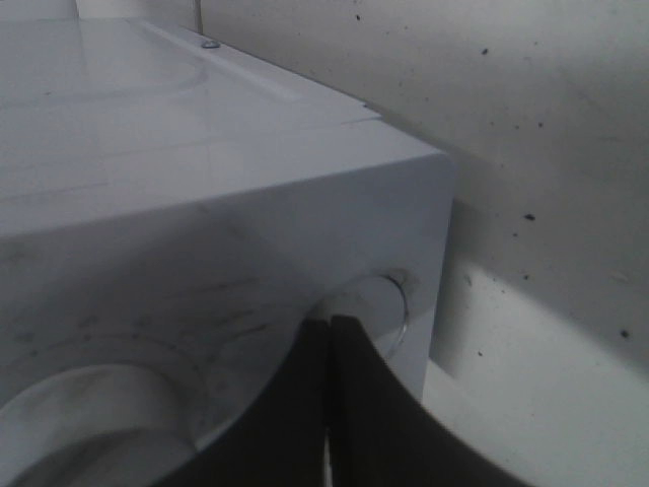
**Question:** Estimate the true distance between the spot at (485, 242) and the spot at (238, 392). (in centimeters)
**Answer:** 7.9 centimeters

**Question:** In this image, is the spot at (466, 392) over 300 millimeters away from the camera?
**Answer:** no

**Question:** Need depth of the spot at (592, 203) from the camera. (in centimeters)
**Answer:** 11.5 centimeters

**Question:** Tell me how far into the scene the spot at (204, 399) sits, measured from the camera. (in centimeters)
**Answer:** 11.1 centimeters

